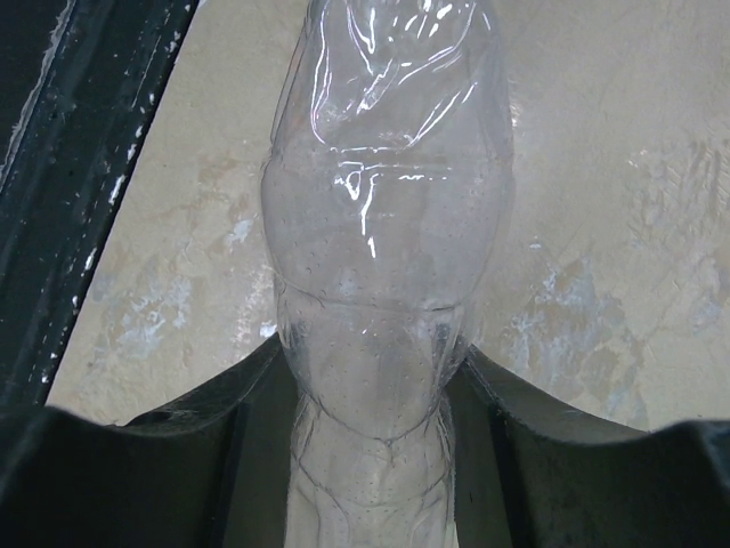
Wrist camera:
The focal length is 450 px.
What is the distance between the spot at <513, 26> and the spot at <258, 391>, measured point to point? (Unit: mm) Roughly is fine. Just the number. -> 269
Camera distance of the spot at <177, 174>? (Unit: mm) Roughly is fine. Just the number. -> 261
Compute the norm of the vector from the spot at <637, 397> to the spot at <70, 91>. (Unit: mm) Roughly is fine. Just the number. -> 373
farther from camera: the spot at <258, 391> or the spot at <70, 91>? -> spot at <70, 91>
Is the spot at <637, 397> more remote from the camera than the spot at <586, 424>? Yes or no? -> Yes
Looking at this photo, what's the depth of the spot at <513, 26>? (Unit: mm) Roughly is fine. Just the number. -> 265
